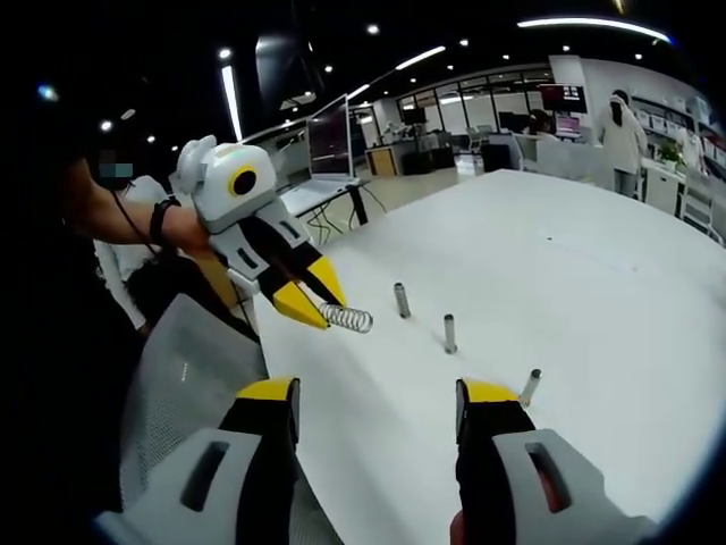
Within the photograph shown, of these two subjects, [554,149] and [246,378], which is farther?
[554,149]

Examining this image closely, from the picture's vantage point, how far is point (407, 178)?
4564mm

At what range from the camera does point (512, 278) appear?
1.162 feet

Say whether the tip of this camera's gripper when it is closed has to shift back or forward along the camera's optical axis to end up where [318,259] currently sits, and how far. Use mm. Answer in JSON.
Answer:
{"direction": "forward", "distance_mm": 78}

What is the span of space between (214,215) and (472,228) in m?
0.528

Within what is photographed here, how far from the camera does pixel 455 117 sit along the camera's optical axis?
15.422ft

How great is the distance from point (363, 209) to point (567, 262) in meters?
0.681

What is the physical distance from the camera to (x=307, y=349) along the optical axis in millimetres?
350

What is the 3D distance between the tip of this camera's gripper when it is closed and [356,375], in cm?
17.7

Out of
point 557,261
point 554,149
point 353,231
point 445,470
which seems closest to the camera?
point 445,470

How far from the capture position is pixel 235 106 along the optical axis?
3078 mm

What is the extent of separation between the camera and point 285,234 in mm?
205

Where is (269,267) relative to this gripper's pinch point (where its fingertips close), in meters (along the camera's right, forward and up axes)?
(-0.089, 0.060, 0.070)

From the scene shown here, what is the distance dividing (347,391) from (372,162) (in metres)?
5.640

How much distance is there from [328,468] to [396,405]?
0.104 m

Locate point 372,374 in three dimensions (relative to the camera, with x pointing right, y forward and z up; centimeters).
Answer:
(0.0, 28.5, -12.1)

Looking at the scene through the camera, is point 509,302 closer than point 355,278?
Yes

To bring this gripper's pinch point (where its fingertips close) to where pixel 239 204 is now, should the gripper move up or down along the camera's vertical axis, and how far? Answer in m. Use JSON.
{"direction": "up", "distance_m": 0.123}

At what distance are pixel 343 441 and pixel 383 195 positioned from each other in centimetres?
392.7

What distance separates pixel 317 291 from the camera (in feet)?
0.666

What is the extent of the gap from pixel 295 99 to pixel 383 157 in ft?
8.003

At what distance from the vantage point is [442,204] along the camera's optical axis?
71.5 centimetres

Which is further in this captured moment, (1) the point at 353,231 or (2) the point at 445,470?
(1) the point at 353,231

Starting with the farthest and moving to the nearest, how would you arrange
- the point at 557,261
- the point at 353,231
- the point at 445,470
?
the point at 353,231, the point at 557,261, the point at 445,470

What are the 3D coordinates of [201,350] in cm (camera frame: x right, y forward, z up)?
(-24.4, 26.8, -10.3)

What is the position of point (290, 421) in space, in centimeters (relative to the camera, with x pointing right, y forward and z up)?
(-3.1, 7.5, -5.4)

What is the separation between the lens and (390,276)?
1.504 feet
